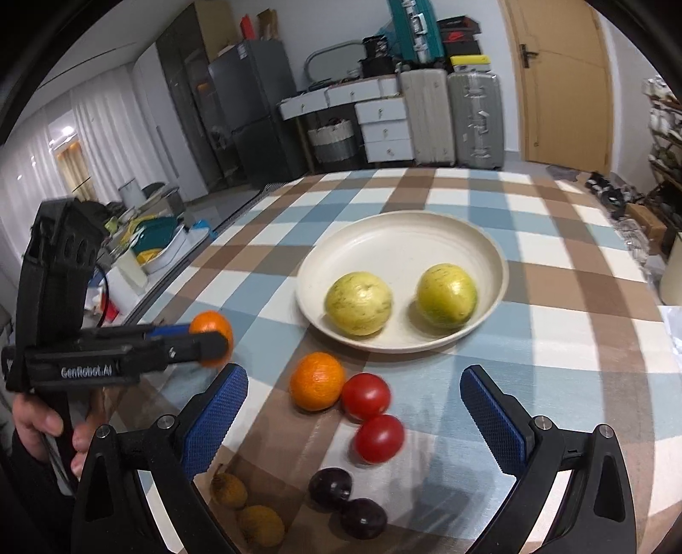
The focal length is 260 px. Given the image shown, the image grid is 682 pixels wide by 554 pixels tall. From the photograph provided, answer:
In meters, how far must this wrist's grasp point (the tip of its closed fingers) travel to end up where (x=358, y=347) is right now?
0.053

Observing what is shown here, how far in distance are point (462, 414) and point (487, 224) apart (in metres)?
0.252

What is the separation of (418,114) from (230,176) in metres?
2.080

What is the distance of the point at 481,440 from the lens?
13.4cm

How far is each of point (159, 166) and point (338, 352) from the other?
3.878 meters

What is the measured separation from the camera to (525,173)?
1453 millimetres

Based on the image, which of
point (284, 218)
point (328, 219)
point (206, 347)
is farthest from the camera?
point (284, 218)

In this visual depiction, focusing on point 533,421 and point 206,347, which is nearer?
point 533,421

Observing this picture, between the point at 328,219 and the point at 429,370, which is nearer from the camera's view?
the point at 429,370

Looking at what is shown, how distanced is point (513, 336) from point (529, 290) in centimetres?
6.1

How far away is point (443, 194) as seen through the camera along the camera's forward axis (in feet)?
1.268

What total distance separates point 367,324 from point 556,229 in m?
0.296

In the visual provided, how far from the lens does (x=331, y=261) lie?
28.9 centimetres

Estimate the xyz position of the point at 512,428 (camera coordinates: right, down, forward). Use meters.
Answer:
(0.051, 0.042, 0.065)

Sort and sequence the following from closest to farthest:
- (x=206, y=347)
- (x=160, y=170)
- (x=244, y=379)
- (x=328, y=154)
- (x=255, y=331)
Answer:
(x=244, y=379)
(x=206, y=347)
(x=255, y=331)
(x=328, y=154)
(x=160, y=170)

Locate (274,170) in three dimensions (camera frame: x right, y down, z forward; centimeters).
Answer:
(-70.7, -111.7, 208.2)

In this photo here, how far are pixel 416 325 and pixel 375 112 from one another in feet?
5.923

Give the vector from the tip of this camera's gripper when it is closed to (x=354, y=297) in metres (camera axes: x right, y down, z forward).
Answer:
(-0.001, -0.035, 0.057)

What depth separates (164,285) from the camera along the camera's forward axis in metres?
0.640

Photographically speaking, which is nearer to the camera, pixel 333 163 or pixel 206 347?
pixel 206 347

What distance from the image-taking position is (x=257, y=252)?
1.207 ft

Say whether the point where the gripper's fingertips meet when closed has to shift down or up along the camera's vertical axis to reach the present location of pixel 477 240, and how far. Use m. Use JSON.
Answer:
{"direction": "up", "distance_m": 0.094}

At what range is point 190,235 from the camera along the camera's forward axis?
2.621 feet

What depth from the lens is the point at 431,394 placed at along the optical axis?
0.550 feet

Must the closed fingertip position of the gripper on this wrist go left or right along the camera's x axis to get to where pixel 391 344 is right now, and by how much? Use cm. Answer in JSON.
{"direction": "right", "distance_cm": 2.9}

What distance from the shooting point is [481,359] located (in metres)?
0.177

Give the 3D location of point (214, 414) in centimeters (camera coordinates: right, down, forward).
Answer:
(-5.1, 4.3, 7.9)
